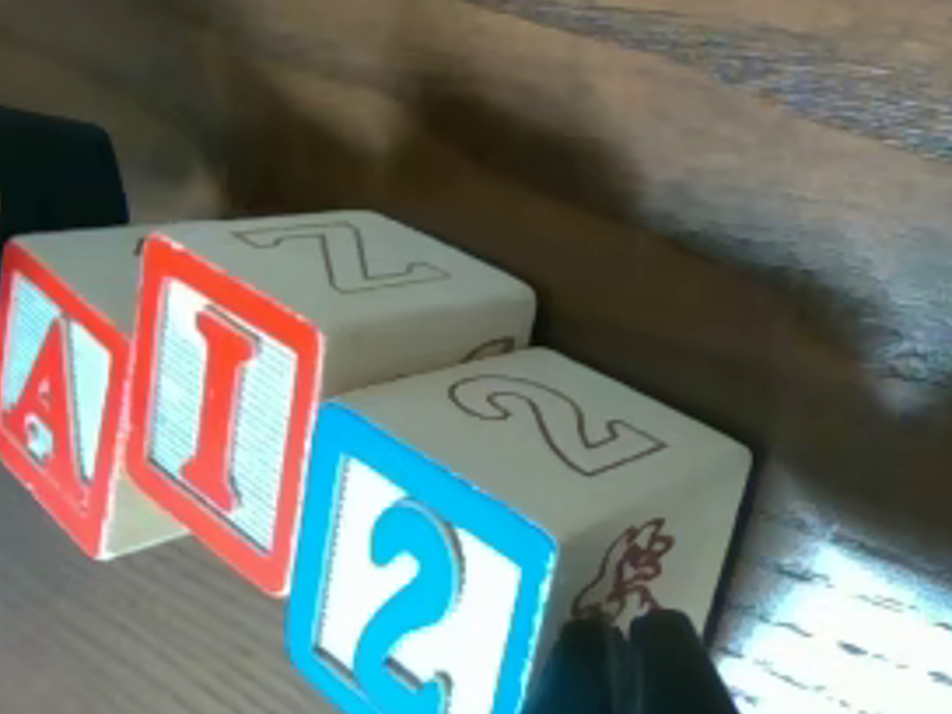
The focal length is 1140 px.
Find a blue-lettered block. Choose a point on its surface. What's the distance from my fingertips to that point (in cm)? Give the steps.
Where the fingertips would meet: at (606, 702), depth ≈ 9.5 cm
Blue-lettered block: at (523, 498), depth ≈ 9.1 cm
Ahead = object depth - fingertip depth = 9.1 - 9.5 = -0.4 cm
Right of the fingertips ≈ -0.7 cm
Down from the fingertips ≈ -1.8 cm
Straight-line distance = sqrt(ahead^2 + right^2 + down^2) = sqrt((-0.4)^2 + (-0.7)^2 + (-1.8)^2) = 2.0 cm
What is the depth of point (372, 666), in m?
0.100
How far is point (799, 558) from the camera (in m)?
0.112
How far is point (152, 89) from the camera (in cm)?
16.5
